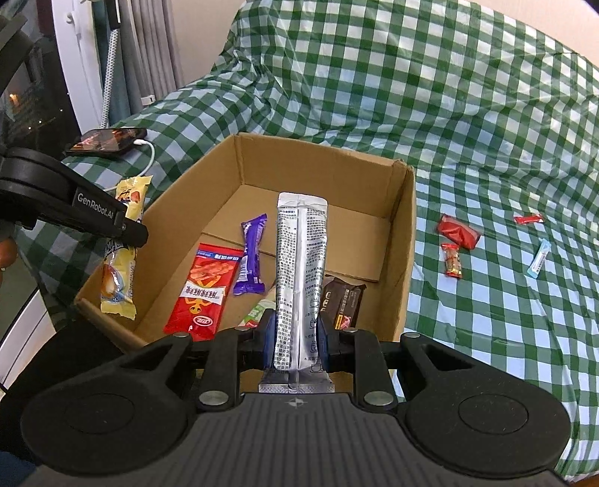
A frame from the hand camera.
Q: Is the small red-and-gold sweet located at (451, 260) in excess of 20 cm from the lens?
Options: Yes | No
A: Yes
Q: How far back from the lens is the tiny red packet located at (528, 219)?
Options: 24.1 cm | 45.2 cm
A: 45.2 cm
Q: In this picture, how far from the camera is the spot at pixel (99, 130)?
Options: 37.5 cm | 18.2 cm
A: 37.5 cm
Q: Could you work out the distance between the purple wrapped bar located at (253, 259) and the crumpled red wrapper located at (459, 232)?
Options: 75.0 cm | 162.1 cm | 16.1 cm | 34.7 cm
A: 34.7 cm
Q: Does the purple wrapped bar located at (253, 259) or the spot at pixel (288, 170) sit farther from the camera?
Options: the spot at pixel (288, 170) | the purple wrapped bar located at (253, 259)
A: the spot at pixel (288, 170)
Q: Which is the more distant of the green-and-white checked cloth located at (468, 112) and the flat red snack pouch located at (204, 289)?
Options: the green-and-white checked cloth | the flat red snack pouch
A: the green-and-white checked cloth
